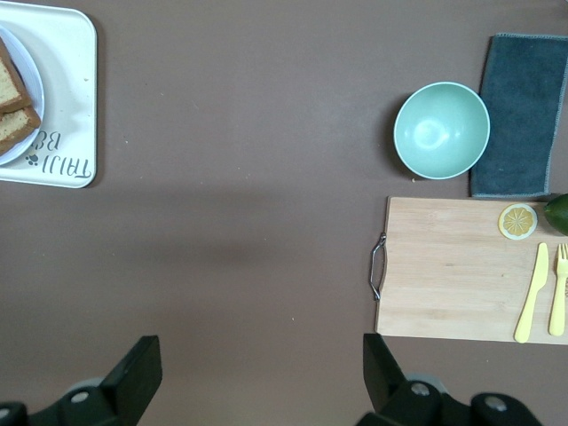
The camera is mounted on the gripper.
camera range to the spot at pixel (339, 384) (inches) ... 23.9
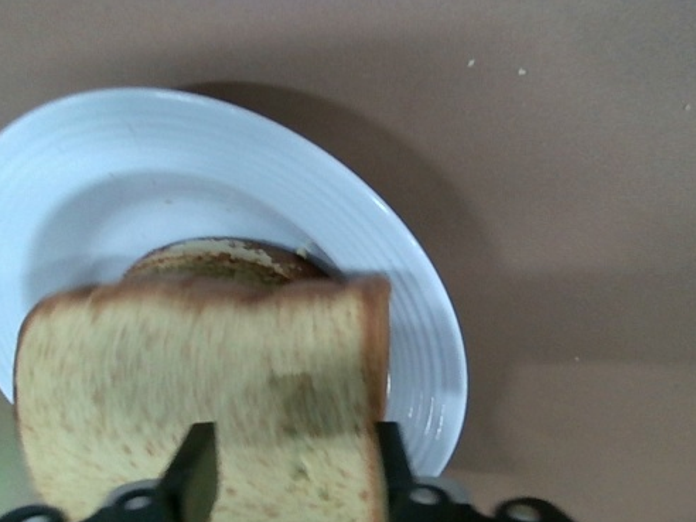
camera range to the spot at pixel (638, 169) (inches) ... 7.0
